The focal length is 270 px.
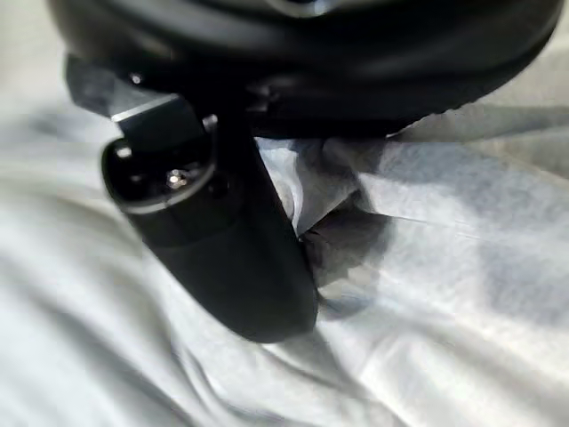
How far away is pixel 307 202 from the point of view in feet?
0.329

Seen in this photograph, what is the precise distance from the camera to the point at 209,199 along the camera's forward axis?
0.059m

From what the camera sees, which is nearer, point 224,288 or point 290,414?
point 224,288

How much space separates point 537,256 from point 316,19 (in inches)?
4.82

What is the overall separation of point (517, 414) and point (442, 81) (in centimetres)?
13.0

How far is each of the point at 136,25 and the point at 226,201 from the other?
3.4 cm

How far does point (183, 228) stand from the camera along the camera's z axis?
0.201 feet

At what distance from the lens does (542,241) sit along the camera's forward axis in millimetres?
100

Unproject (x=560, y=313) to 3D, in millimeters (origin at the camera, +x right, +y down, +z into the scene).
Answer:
(108, 36, 104)

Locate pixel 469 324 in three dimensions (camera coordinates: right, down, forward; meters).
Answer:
(0.072, 0.039, 0.104)

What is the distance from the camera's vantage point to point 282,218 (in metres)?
0.079

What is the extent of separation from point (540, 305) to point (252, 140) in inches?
5.10

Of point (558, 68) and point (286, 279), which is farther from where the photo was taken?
point (558, 68)

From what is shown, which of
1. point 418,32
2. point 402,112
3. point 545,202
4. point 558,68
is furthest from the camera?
point 558,68

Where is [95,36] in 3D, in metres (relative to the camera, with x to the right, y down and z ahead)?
(-0.033, -0.033, 0.047)

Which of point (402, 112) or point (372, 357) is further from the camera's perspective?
point (372, 357)

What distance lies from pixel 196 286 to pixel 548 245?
12.7 centimetres

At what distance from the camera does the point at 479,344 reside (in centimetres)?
10.5

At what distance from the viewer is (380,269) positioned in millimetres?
107

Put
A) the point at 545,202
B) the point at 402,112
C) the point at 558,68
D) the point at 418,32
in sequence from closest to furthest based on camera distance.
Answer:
1. the point at 418,32
2. the point at 402,112
3. the point at 545,202
4. the point at 558,68

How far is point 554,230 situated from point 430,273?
1.75 inches

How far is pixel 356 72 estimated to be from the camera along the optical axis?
5.1 cm

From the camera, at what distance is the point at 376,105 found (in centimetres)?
6.2
